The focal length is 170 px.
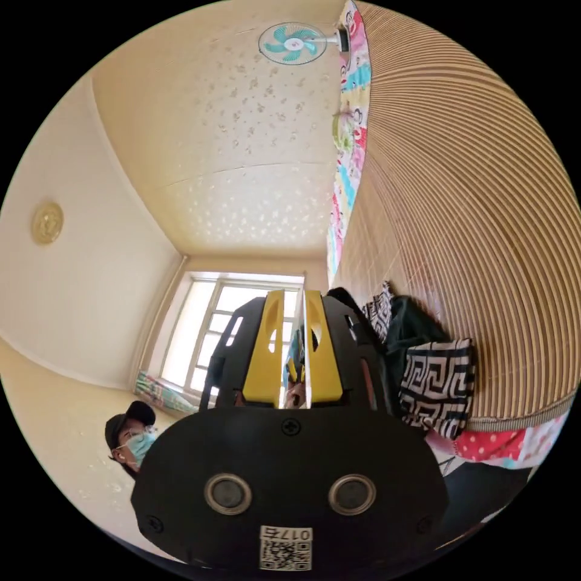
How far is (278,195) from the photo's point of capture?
5.180ft

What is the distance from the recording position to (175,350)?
2324 millimetres

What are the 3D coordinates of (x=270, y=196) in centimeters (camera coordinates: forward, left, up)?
(160.4, 21.3, 104.8)

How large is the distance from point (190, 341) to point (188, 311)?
0.527 metres

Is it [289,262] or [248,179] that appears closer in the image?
[248,179]

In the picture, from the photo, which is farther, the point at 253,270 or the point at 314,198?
the point at 253,270

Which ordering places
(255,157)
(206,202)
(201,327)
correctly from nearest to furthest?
(255,157), (206,202), (201,327)

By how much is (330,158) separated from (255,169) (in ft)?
2.308

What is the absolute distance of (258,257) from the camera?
8.312ft

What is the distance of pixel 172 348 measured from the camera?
7.676ft

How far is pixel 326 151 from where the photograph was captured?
3.609 feet

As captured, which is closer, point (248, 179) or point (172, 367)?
point (248, 179)

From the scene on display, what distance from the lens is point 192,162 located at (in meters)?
1.245

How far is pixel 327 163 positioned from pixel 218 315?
2438 mm

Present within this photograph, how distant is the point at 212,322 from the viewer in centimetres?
248.4

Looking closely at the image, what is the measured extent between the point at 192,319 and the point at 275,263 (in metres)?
1.644

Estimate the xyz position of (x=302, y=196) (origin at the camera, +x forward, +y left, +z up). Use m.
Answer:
(1.547, -0.121, 1.015)

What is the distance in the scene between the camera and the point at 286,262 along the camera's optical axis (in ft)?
8.015

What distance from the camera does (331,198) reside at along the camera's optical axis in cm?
150.9

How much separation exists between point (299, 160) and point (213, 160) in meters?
0.845

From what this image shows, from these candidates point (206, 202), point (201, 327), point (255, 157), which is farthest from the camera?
point (201, 327)

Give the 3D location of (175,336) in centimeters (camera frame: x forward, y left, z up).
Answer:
(241.9, 192.9, -67.0)

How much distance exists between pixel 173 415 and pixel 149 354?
101.9 cm
